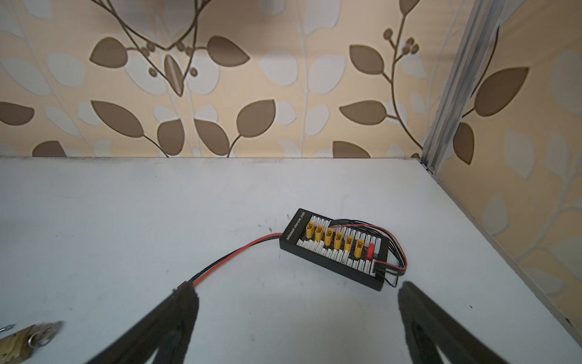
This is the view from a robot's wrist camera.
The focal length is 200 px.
does the point at (x=173, y=155) exceed 69 cm in distance from the camera
True or false?
Answer: False.
does the point at (x=386, y=332) exceed 29 cm in distance from the camera
True or false?
Answer: False.
does the red-black lead at (x=232, y=256) exceed 20 cm in distance from the camera
True or false?
Answer: True.
